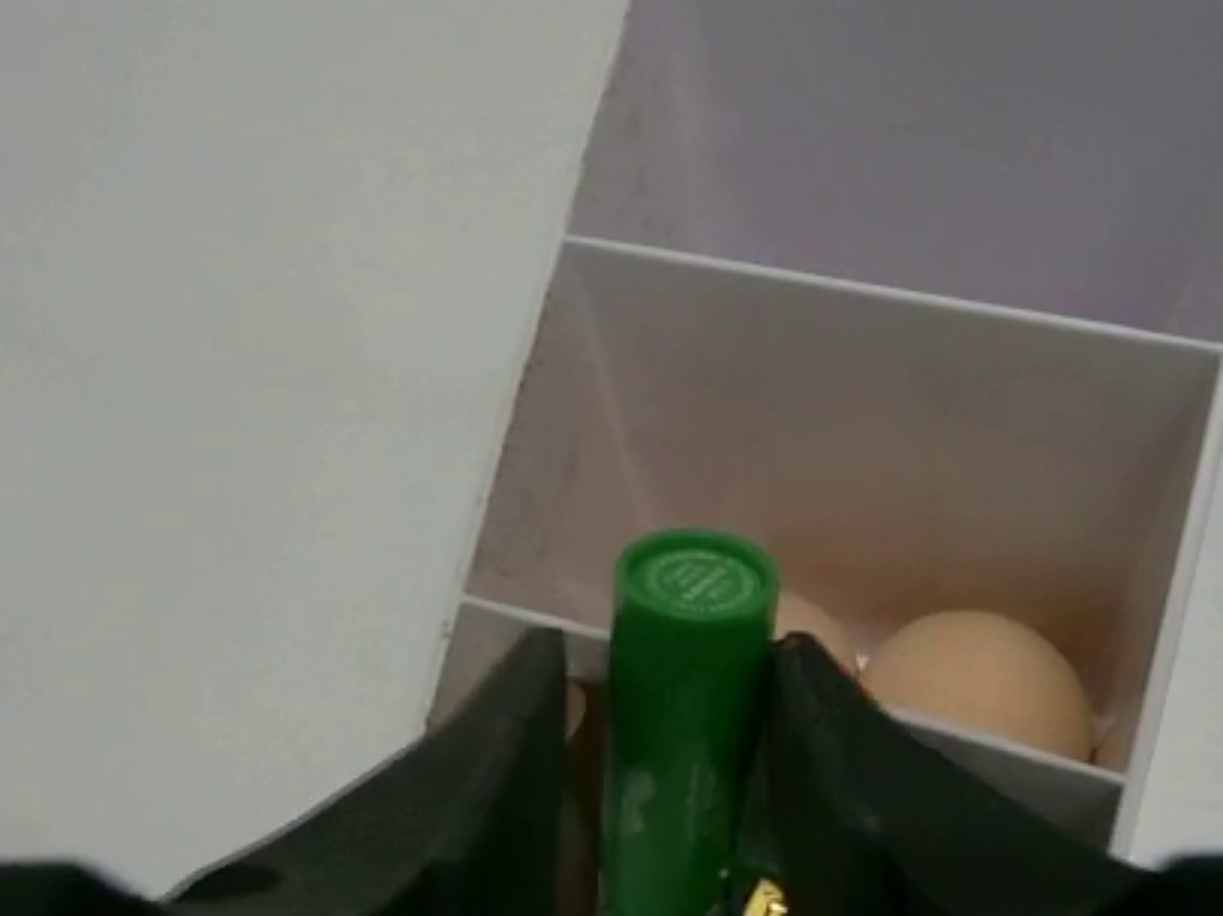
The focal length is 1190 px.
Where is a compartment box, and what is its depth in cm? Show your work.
Location: (893, 310)
Edges: (557, 270), (1221, 415)
Size in pixels = sqrt((1221 - 557)^2 + (415 - 270)^2) = 680 px
Physical size: about 9.3 cm
Distance = focal length * physical size / size in pixels = 1190 * 9.3 / 680 = 16.3 cm
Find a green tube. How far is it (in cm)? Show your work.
Location: (692, 587)
Edges: (607, 763), (745, 774)
Size in pixels = sqrt((745 - 607)^2 + (774 - 763)^2) = 138 px
Physical size: about 1.6 cm
Distance = focal length * physical size / size in pixels = 1190 * 1.6 / 138 = 13.8 cm
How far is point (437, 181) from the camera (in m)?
0.361
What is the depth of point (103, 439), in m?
0.319
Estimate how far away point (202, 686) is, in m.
0.270
